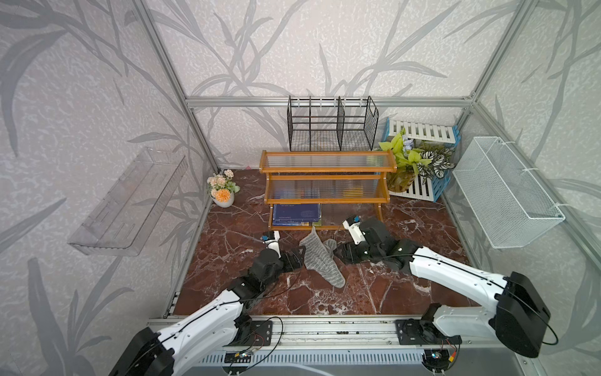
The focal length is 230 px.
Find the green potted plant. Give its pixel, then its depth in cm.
(412, 161), 92.4 cm
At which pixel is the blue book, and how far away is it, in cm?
(310, 215), 99.5 cm
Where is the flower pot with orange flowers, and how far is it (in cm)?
(222, 189), 99.3 cm
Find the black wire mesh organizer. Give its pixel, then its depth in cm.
(315, 124), 107.0 cm
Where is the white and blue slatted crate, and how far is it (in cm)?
(448, 137), 97.5 cm
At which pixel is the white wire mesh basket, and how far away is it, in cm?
(517, 203), 63.1 cm
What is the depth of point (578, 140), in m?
0.599
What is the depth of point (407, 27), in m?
0.782
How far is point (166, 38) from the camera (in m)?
0.796
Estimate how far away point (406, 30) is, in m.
0.792
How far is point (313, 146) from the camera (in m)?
1.177
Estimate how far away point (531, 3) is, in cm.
70.2
